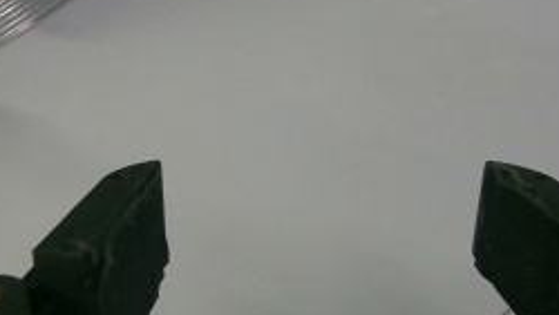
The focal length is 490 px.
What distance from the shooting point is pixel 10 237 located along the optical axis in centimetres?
22.5

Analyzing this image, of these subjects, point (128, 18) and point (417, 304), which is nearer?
point (417, 304)

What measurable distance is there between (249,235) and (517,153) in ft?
0.412

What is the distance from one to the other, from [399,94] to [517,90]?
5.9 cm

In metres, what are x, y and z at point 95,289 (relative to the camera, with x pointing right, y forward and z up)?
(-0.026, 0.067, -0.018)

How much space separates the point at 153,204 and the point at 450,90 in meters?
0.202

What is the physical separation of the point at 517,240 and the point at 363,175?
13.6cm

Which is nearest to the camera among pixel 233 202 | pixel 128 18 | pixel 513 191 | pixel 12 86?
pixel 513 191

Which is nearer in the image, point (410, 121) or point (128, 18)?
point (410, 121)

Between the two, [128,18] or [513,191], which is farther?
[128,18]

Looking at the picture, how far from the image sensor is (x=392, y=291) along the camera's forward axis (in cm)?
18.2

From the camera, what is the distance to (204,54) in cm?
30.6

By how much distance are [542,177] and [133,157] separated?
0.203 meters

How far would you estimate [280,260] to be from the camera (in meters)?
0.198

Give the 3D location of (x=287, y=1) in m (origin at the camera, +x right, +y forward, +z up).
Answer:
(0.005, 0.336, 0.108)

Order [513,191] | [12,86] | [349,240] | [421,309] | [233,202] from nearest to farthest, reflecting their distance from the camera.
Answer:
[513,191] < [421,309] < [349,240] < [233,202] < [12,86]

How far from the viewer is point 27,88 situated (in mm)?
307

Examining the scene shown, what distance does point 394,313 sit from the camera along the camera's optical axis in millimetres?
176

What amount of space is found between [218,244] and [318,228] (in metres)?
0.043

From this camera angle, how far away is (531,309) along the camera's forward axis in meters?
0.083

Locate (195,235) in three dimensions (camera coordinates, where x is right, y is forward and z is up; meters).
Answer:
(-0.036, 0.212, -0.034)

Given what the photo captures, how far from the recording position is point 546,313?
0.079m

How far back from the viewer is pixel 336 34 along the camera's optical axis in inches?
11.87
